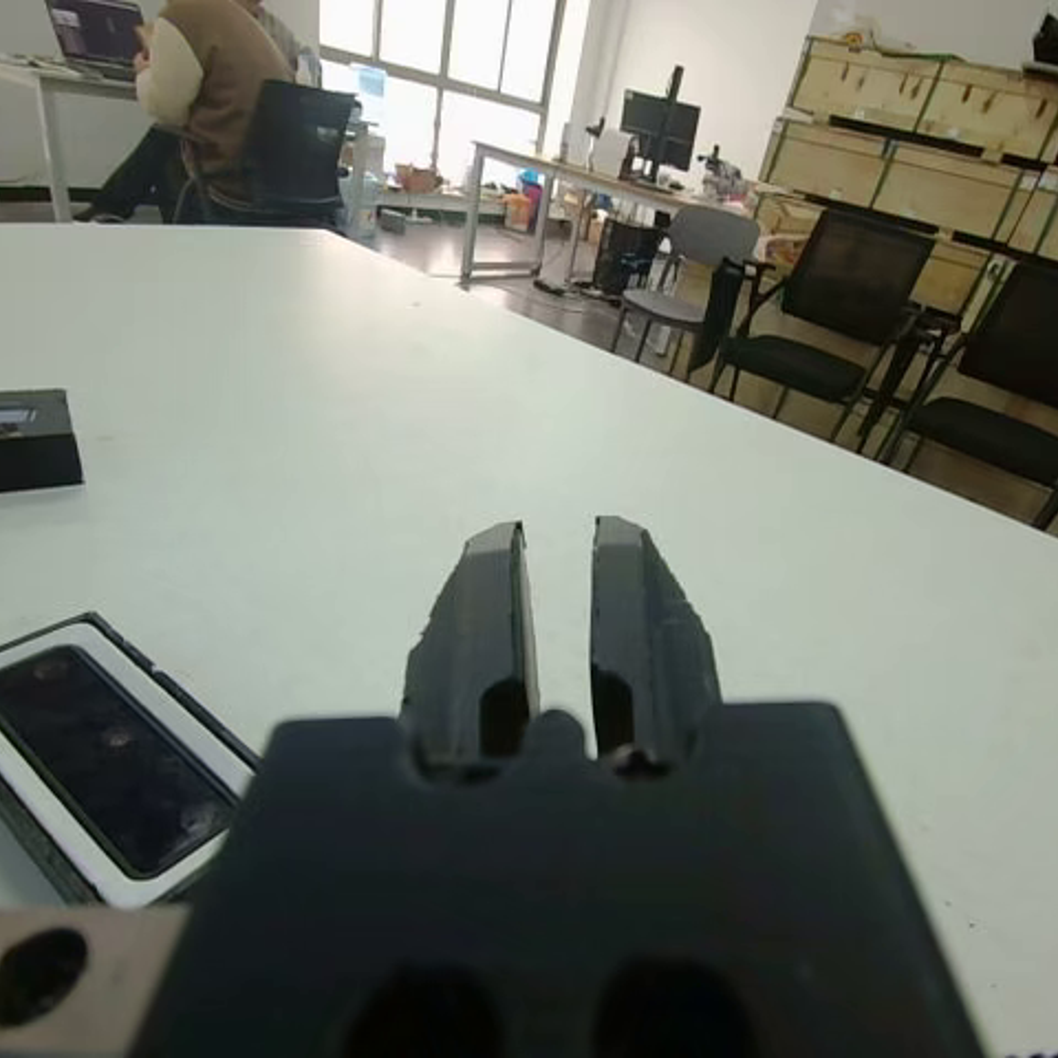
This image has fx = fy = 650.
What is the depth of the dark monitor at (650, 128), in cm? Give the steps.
Physical size ≈ 49.0 cm
Opposite edges: (621, 122), (694, 138)
Apparent size = sqrt((694 - 621)^2 + (138 - 122)^2) = 75 px
Depth = focal length * physical size / apparent size = 650 * 49.0 / 75 = 424.7 cm
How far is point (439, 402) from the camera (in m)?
0.49
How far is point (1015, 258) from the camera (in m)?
2.47
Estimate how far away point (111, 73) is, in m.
2.18
